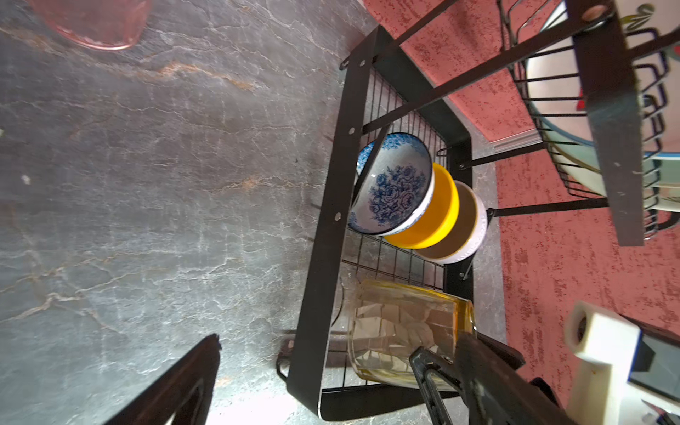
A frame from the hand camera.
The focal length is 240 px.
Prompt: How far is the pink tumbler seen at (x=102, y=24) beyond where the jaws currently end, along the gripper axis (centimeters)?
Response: 16.8 centimeters

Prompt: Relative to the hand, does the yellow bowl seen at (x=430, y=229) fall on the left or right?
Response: Right

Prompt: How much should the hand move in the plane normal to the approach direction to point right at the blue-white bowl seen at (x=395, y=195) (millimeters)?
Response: Right: 77 millimeters, down: 33 millimeters

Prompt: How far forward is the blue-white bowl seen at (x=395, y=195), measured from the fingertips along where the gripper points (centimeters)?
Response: 22.0 centimeters

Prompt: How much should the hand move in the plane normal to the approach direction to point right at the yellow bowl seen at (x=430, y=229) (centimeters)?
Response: Right: 11.0 centimeters, down: 5.3 centimeters

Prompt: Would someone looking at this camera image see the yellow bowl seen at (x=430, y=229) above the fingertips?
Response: Yes

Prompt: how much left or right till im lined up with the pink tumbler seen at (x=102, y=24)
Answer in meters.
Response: Left: 0.180 meters

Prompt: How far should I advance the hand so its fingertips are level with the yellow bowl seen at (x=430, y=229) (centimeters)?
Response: 17.5 centimeters

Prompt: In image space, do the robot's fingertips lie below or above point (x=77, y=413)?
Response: Above

